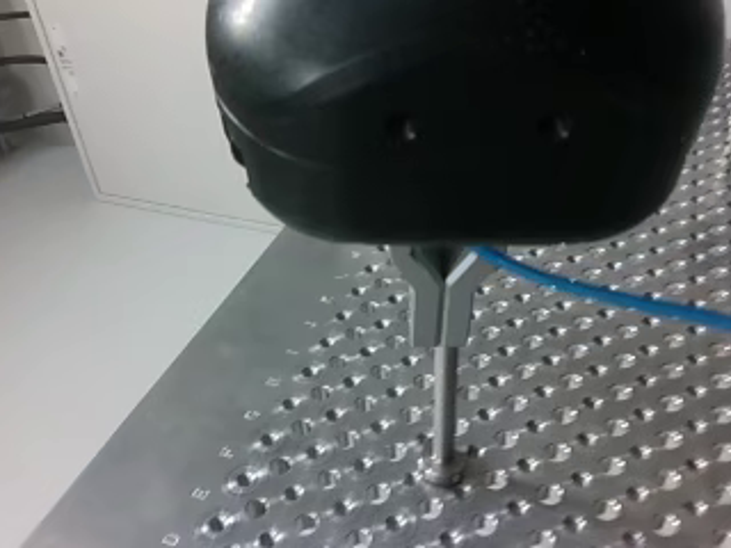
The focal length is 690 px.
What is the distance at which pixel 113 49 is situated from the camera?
1.469 m

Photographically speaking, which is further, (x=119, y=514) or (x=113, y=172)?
(x=113, y=172)

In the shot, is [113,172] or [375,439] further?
[113,172]

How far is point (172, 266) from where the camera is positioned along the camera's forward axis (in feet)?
5.091

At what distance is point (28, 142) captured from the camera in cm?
203.3

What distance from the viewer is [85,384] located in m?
1.285

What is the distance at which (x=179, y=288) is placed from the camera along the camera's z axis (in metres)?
1.488

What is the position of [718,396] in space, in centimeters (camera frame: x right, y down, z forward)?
(14.8, 5.1, 28.8)

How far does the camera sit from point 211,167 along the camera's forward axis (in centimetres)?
157.9

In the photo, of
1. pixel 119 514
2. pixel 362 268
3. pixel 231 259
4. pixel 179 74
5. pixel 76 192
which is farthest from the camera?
pixel 76 192

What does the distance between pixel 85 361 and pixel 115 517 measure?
116.2 cm

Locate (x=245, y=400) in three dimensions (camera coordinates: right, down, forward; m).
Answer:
(-0.051, 0.054, 0.299)

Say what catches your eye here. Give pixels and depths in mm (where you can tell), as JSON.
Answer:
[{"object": "cable", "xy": [672, 309]}, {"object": "thin post", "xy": [444, 412], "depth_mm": 244}]

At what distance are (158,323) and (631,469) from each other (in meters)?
1.253

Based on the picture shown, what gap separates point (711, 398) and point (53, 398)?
3.988ft

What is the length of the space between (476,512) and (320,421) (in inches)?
2.94

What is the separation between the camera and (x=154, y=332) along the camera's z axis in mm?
1384

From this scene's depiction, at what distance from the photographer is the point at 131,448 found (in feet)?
0.923
